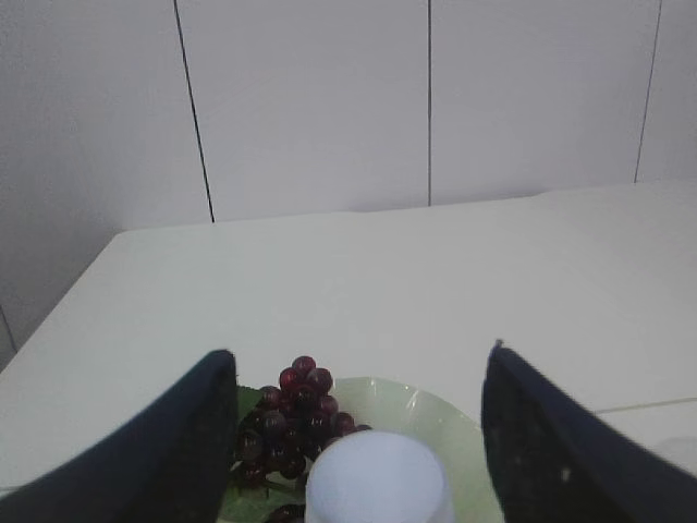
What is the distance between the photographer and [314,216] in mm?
942

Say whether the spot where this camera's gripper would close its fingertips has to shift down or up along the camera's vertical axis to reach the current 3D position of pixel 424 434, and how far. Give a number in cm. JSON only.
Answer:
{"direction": "down", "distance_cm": 10.5}

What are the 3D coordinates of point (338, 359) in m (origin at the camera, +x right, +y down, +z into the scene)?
(-0.011, 0.116, 0.542)

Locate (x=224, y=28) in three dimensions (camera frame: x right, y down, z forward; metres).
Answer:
(-0.194, -0.336, 0.842)

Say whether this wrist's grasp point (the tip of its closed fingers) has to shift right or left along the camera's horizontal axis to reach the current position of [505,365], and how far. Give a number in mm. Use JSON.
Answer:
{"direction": "right", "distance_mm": 29}

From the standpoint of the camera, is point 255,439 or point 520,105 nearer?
point 255,439

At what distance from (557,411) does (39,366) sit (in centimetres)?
60.4

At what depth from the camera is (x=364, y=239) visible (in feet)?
2.730

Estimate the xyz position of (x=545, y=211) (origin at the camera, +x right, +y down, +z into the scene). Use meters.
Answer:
(0.324, -0.054, 0.890)

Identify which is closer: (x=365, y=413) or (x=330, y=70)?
(x=365, y=413)

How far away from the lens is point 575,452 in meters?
0.077

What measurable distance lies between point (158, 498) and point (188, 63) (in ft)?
2.859

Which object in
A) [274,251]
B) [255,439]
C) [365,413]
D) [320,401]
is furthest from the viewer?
[274,251]

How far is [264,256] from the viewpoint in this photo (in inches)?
31.33

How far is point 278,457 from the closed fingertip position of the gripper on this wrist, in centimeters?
24.8

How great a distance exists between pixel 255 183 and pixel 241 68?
19.1cm

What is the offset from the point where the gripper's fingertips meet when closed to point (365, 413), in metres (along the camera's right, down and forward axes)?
(0.010, 0.095, 0.283)

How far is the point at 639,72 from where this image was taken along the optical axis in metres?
0.947

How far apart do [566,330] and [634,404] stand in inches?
4.68

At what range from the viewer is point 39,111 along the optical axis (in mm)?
855

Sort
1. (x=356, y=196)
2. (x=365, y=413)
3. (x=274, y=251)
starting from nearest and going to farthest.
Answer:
1. (x=365, y=413)
2. (x=274, y=251)
3. (x=356, y=196)

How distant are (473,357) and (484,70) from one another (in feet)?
1.872

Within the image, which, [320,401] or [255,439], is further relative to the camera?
[320,401]

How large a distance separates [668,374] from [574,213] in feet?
1.410

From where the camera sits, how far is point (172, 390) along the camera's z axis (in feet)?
0.321

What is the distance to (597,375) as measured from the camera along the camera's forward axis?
0.494 metres

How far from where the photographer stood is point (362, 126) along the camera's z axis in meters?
0.923
